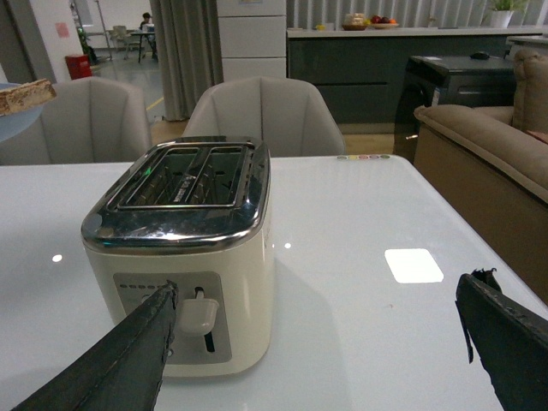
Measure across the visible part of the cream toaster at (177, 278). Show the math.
Physical size ≈ 27.2 cm
Edges: (174, 140), (180, 377)
Size in the image = √((180 - 174)² + (377 - 140)²) = 237 px
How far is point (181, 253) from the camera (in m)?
0.247
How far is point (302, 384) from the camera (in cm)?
35.0
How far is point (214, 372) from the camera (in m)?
0.318
